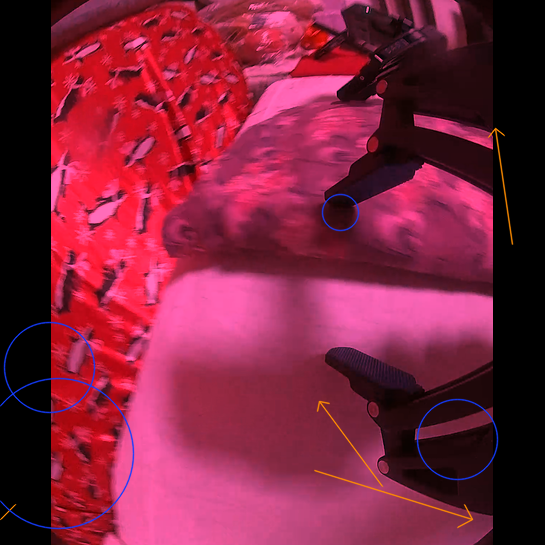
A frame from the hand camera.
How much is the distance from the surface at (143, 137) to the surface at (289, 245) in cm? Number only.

21.7

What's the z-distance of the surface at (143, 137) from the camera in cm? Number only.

19.0

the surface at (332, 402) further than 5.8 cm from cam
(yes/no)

yes

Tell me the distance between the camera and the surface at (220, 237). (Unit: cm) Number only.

15.7

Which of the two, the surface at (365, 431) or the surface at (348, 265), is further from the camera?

surface at (348, 265)

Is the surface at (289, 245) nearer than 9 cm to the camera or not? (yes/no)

no

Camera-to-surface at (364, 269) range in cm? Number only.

14.3

